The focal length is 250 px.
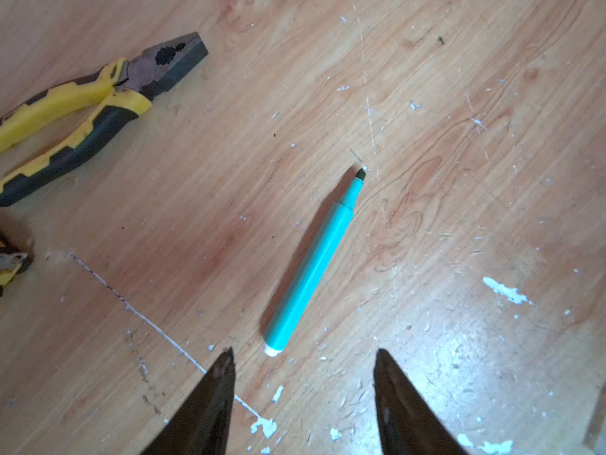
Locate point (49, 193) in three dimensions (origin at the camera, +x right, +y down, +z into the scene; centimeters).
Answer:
(-18.4, -2.3, 18.2)

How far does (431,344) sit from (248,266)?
12.9 centimetres

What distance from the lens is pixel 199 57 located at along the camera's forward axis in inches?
6.87

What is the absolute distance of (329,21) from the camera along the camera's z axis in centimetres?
17.7

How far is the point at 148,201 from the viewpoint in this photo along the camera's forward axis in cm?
17.9

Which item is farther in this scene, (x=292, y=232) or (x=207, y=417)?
(x=292, y=232)

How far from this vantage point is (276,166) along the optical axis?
176 millimetres

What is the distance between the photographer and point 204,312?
0.175 meters

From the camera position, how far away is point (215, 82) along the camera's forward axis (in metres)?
0.179

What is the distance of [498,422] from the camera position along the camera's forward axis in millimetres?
165

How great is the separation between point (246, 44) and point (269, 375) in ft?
0.707

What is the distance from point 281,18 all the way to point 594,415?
31.6 centimetres

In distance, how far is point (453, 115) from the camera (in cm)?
17.2

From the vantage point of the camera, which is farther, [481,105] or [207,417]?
[481,105]

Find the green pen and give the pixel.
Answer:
(313, 268)

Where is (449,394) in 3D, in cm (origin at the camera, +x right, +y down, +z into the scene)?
(9.3, 9.9, 16.7)

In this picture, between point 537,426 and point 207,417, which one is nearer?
point 207,417

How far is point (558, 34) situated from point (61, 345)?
1.299 feet
